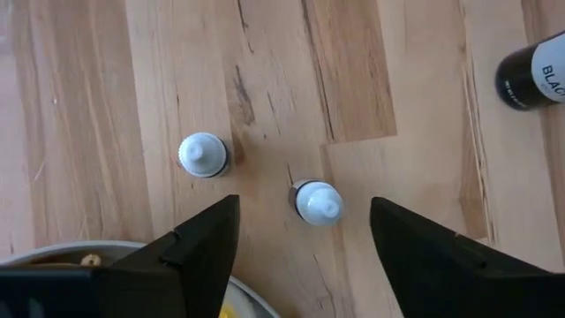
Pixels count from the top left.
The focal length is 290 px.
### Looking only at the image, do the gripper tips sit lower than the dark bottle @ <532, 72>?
yes

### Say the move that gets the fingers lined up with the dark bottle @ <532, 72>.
right: 11 centimetres and up: 5 centimetres

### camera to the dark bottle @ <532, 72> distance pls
14 centimetres

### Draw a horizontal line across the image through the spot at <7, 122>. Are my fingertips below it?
yes

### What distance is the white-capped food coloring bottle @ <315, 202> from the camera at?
11 centimetres

